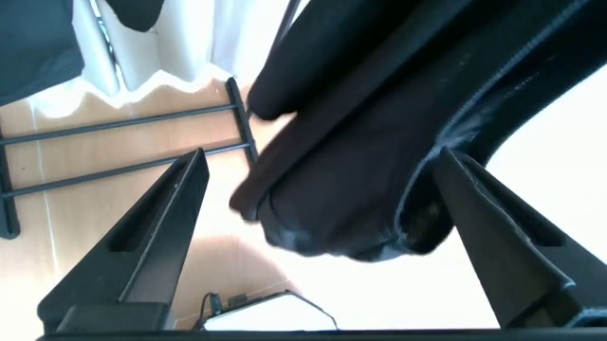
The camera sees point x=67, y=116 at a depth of 1.04 m.
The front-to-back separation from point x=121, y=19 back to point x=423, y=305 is 0.72 m.
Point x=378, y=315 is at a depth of 1.20 m.
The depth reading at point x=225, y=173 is 1.17 m.
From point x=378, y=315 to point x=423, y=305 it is 0.22 m.
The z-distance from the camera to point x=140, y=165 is 1.07 m.
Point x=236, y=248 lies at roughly 1.11 m from the camera.
